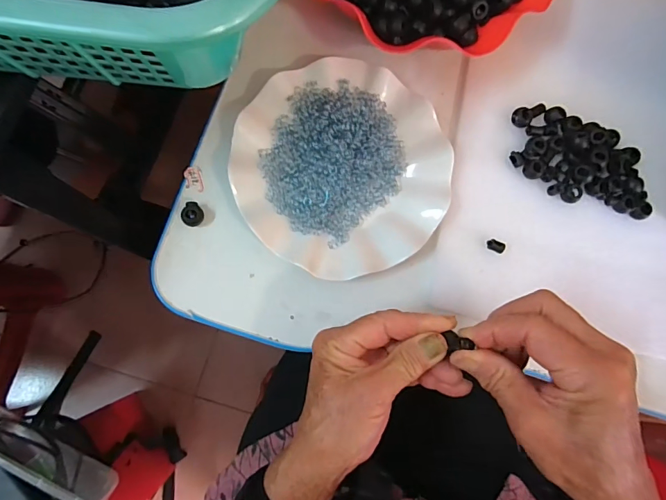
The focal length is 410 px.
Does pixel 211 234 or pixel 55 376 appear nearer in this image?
pixel 211 234

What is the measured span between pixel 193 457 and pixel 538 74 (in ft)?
3.154

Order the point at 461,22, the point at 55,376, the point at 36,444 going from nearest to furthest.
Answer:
1. the point at 461,22
2. the point at 36,444
3. the point at 55,376

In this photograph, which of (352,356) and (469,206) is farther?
(469,206)

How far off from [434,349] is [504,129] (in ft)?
0.755

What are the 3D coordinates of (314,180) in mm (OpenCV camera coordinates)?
(-16, -59, 351)

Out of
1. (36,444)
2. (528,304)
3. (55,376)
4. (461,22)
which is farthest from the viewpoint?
(55,376)

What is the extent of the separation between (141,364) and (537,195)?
89.2 centimetres

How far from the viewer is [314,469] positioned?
26.4 centimetres

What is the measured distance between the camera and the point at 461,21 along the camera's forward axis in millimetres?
343

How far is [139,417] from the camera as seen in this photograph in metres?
0.883

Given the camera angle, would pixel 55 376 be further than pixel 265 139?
Yes

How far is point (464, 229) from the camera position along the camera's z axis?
1.196 ft

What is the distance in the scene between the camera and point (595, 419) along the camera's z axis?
0.212 meters

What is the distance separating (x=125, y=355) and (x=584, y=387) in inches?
37.89

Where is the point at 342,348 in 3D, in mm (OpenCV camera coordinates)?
(6, 65, 272)

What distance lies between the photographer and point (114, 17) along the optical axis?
0.529 feet

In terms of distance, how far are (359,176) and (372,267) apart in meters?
0.080

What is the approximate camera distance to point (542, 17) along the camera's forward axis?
411mm

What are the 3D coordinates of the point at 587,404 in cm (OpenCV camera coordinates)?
(13.1, 7.9, 21.2)

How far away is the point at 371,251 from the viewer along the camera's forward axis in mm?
342

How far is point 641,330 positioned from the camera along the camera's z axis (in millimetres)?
366

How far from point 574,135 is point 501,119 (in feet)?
0.211
